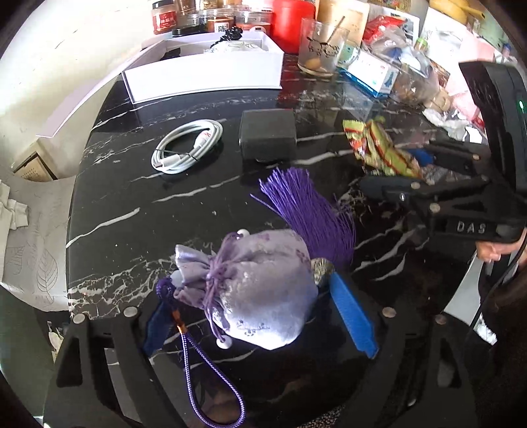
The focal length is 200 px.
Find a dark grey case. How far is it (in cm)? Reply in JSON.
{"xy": [267, 135], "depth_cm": 14.7}
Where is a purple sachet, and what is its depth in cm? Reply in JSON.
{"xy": [260, 290], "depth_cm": 8.4}
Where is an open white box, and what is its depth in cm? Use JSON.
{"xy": [211, 71], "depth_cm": 22.0}
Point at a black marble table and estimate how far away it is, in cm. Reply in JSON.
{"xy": [132, 184], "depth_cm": 15.7}
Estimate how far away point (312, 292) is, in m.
0.097
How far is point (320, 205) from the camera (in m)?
0.155
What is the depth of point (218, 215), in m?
0.147
